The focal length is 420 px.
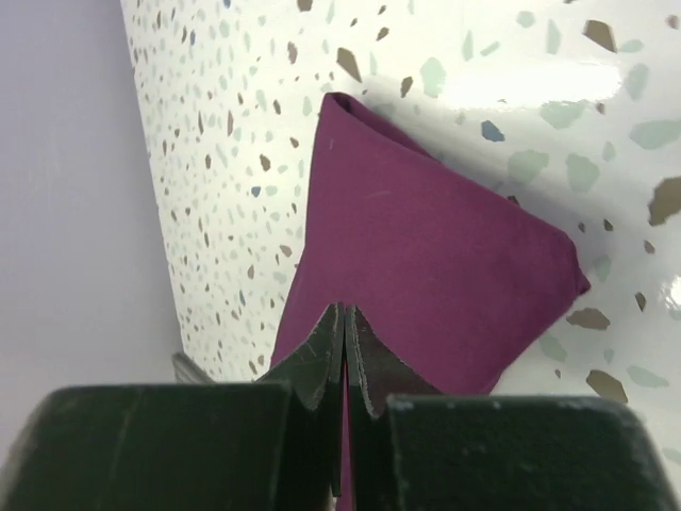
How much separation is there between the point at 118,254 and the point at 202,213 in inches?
9.96

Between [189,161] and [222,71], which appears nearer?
[222,71]

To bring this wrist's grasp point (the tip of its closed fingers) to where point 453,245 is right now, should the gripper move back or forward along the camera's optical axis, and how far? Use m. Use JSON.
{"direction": "forward", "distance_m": 0.058}

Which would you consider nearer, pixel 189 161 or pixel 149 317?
pixel 189 161

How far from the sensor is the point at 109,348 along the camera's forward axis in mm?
731

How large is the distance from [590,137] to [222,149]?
37.9cm

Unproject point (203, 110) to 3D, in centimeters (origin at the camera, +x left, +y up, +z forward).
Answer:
(16.7, 17.4, 47.8)

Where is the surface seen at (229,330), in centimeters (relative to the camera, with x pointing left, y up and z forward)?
(16.8, -9.6, 58.7)

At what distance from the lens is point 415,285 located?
0.226 m

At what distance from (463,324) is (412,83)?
0.502ft

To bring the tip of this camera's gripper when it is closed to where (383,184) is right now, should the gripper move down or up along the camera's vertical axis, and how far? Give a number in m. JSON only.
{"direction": "up", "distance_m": 0.061}

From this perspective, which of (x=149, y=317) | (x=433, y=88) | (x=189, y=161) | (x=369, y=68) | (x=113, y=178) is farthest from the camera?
(x=149, y=317)

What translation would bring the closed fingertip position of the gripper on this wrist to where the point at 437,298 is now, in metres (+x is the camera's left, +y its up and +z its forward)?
(-0.048, -0.001, 0.070)

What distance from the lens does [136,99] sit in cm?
66.4

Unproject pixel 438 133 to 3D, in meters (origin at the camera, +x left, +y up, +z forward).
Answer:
(-0.055, 0.079, 0.257)

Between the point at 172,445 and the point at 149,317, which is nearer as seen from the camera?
the point at 172,445

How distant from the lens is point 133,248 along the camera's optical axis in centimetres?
71.8

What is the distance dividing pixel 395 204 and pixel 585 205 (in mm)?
95

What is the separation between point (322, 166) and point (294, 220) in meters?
0.133

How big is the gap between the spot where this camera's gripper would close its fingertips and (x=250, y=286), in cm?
37.0

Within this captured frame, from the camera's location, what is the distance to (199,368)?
2.434ft

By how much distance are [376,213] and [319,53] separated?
0.516ft

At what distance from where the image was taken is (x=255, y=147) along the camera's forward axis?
41.5cm

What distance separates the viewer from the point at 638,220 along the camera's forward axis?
0.623 feet

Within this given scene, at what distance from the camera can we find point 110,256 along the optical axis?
0.696 meters

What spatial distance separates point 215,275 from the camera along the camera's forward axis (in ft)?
1.885

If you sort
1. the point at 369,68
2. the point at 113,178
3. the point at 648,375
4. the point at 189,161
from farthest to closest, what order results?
the point at 113,178 → the point at 189,161 → the point at 369,68 → the point at 648,375
